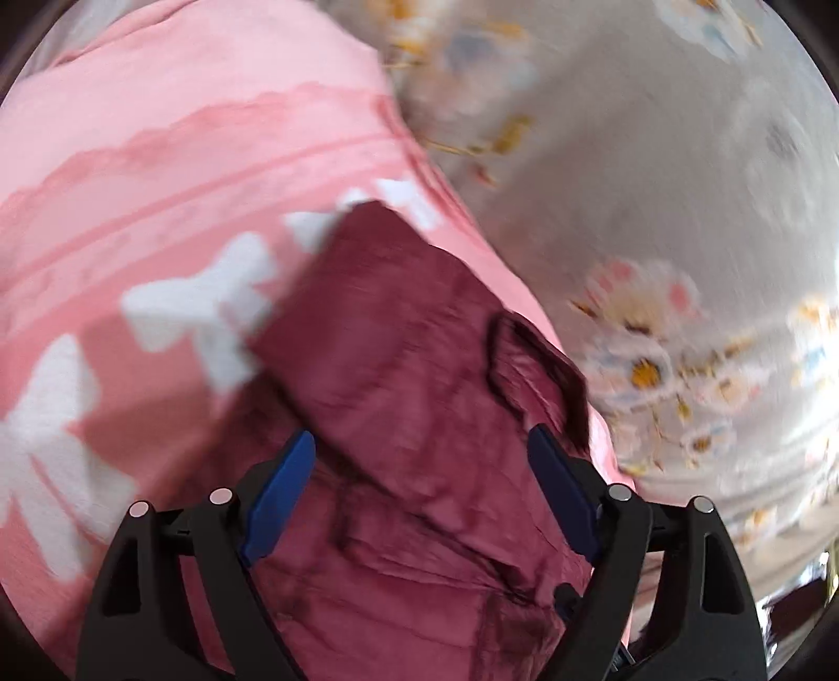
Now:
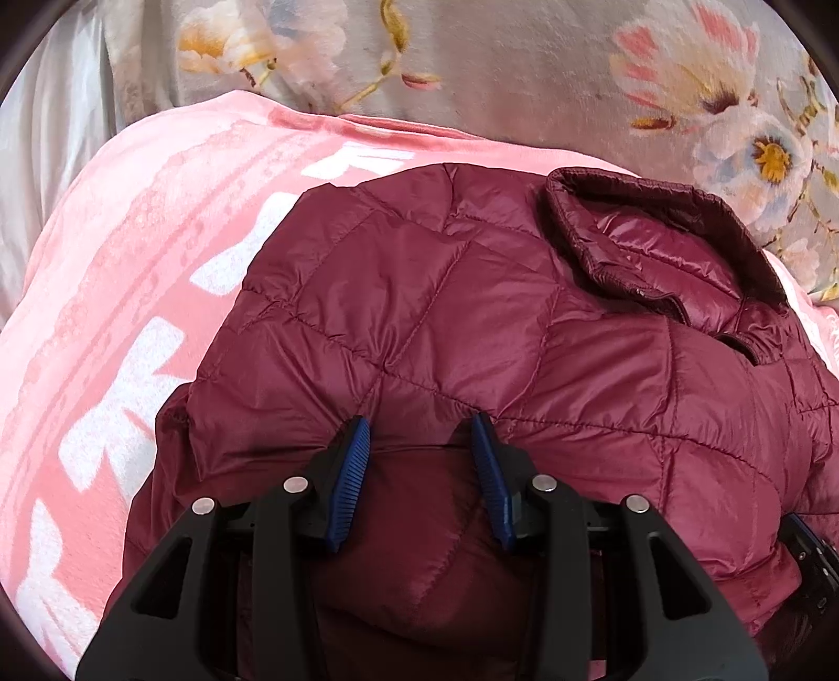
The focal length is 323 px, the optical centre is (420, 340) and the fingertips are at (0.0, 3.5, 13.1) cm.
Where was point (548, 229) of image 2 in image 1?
[487, 340]
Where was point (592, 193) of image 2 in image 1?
[520, 334]
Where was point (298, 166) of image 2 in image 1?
[378, 173]
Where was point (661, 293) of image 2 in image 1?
[520, 407]
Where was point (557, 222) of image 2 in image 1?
[494, 340]
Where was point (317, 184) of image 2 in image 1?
[384, 204]
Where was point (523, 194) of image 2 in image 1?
[488, 311]
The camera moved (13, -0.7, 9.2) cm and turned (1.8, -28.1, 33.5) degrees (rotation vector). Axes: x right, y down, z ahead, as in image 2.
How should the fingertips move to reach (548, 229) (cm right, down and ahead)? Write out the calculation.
In image 1: (487, 340)
Lens distortion: too large to triangulate
Depth ≈ 18.1 cm
Right of the camera ≈ 8.0 cm
Down from the camera ≈ -6.9 cm
Offset = (right, down, depth) - fingertips = (8.0, -6.9, 18.1) - (0.0, 3.5, 13.1) = (8.0, -10.4, 5.0) cm
Between the fingers? no
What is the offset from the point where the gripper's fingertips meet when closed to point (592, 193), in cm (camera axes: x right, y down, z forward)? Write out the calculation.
In image 1: (520, 334)
Lens distortion: too large to triangulate
Depth ≈ 18.8 cm
Right of the camera ≈ 12.2 cm
Down from the camera ≈ -10.4 cm
Offset = (right, down, depth) - fingertips = (12.2, -10.4, 18.8) - (0.0, 3.5, 13.1) = (12.2, -13.9, 5.7) cm
Between the fingers? no
